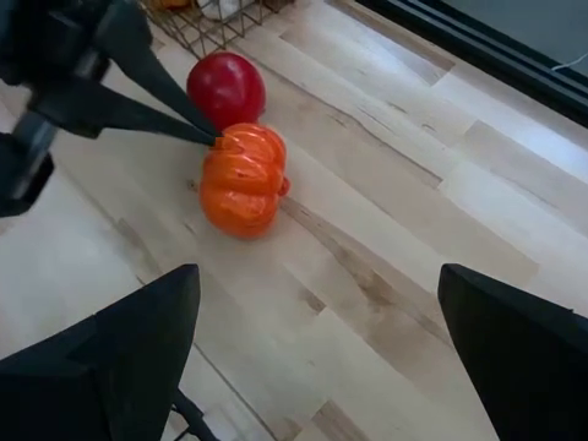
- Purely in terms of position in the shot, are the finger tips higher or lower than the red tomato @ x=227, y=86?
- The finger tips are lower in the shot.
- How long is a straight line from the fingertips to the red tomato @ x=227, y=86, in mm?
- The fingertips are 258mm from the red tomato @ x=227, y=86.
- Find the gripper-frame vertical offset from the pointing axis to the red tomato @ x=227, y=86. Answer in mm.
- The TCP, moving up or down in the end effector's frame to center on the red tomato @ x=227, y=86, needs to go 41mm up.
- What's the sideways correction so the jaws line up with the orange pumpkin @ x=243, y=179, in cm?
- Estimate: 4.4cm to the left.
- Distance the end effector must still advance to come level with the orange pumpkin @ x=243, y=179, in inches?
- Roughly 6.6in.
